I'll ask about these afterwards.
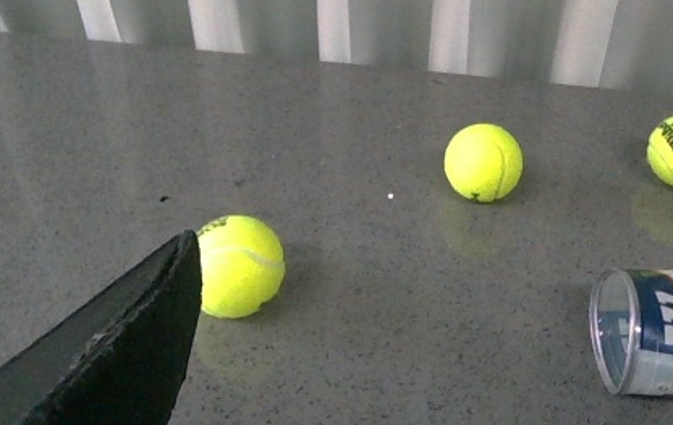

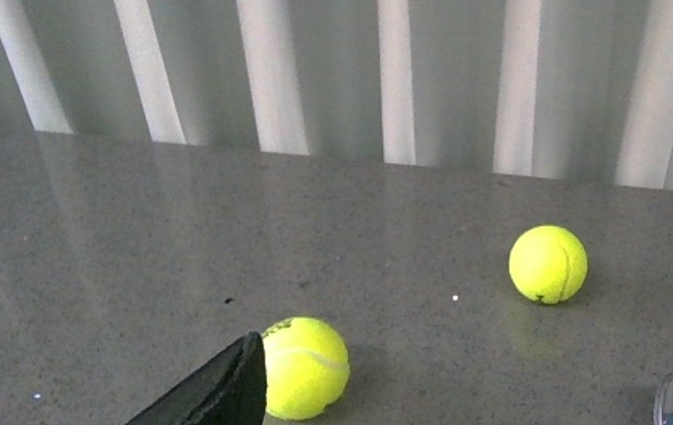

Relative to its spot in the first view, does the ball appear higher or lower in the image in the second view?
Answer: lower
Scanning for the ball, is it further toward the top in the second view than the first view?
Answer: no
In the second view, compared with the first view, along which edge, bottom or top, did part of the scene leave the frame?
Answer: bottom
